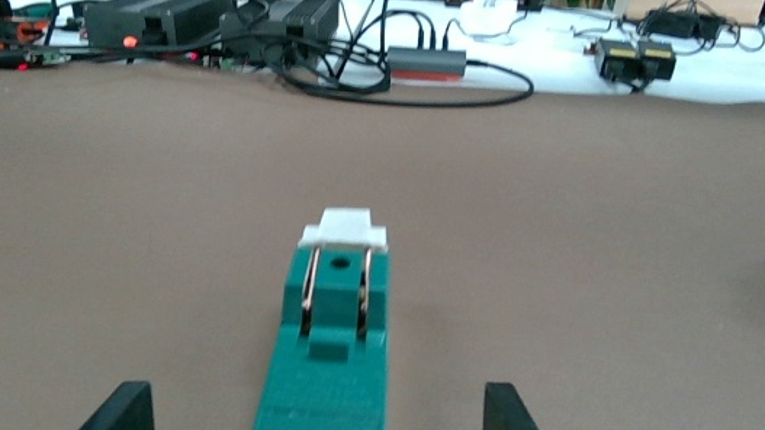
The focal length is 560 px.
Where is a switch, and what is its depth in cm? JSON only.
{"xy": [322, 398], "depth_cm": 19.1}
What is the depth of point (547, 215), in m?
0.375
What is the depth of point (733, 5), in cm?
107.8
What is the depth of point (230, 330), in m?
0.265
